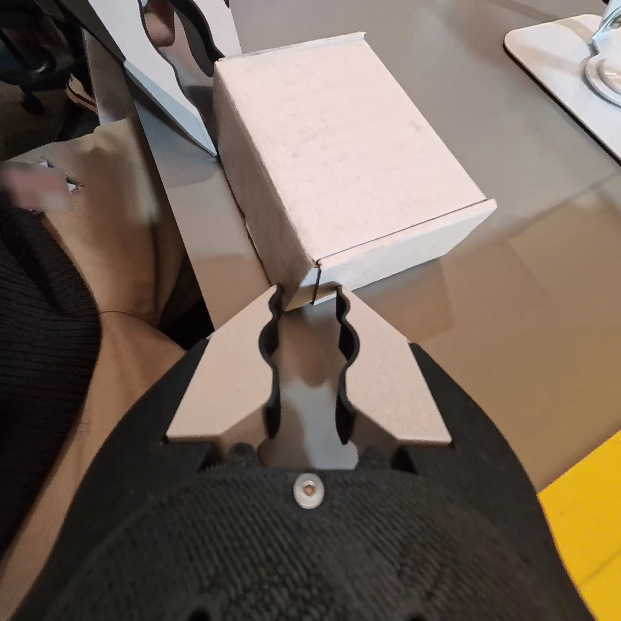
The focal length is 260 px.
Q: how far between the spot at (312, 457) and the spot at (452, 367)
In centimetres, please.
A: 10.2 centimetres
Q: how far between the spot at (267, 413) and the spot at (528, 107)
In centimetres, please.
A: 36.7 centimetres
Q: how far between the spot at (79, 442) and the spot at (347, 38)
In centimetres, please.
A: 34.3 centimetres
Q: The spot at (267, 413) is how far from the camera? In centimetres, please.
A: 7.1 centimetres
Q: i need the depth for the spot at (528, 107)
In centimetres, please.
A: 25.4 centimetres
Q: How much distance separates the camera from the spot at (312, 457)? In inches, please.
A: 5.6 inches
